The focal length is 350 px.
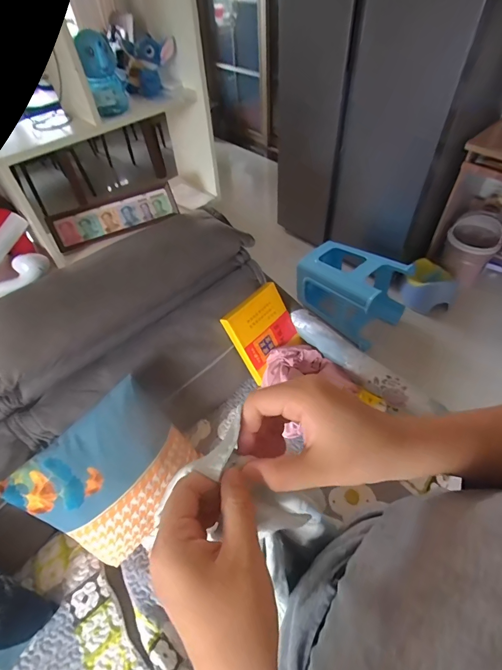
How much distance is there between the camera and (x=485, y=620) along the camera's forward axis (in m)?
0.166

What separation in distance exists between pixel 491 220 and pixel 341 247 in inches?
41.10

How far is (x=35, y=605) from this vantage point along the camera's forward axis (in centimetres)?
81.4

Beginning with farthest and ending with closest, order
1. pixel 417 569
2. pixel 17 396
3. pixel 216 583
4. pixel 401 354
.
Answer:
pixel 401 354 → pixel 17 396 → pixel 417 569 → pixel 216 583

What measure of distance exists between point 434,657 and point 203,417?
1021 mm

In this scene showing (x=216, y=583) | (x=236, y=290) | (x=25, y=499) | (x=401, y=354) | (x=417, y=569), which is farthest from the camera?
(x=401, y=354)

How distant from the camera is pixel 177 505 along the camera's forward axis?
222 millimetres

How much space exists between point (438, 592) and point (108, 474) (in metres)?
0.780

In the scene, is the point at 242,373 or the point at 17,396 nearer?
the point at 17,396

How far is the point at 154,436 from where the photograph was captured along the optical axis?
0.890 meters

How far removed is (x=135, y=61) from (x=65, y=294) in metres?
0.739

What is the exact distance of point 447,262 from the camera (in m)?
2.209

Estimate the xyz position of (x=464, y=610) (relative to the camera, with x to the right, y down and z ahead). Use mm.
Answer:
(107, 138, 175)

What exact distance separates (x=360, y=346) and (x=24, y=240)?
170.9 cm

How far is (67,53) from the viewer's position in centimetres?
81.0

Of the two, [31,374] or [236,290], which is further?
[236,290]

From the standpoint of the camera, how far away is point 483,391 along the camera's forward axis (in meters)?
1.875

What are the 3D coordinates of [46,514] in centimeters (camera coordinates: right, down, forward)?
(-46.6, 40.7, 79.3)

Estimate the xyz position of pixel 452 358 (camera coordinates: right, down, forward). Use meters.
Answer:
(1.222, 0.140, 2.109)

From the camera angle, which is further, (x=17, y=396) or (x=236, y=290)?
(x=236, y=290)

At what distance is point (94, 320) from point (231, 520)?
799 millimetres

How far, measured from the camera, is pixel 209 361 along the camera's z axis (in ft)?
3.590

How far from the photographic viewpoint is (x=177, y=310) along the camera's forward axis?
3.353ft
